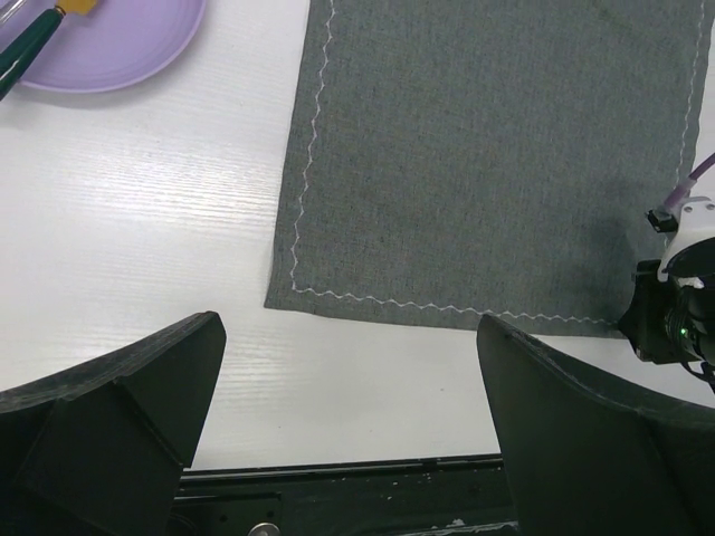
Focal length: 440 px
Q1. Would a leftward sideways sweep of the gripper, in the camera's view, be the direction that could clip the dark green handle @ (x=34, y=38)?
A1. Yes.

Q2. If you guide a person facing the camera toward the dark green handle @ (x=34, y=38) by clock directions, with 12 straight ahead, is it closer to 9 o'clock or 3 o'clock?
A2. 3 o'clock.

